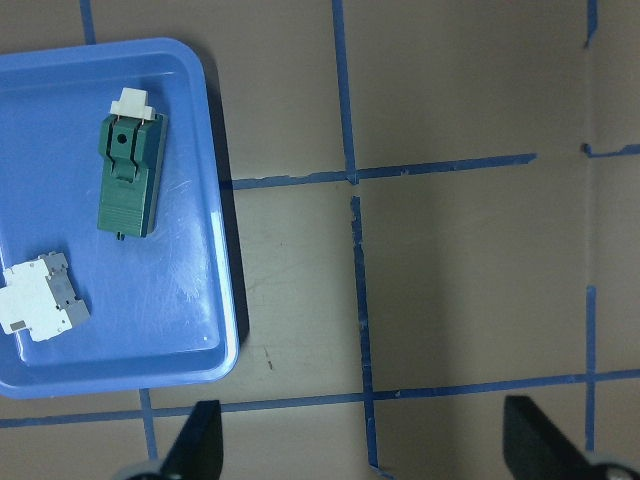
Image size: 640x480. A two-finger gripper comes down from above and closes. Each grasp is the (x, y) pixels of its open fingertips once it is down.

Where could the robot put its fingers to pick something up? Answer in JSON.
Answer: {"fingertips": [[98, 160], [167, 174]]}

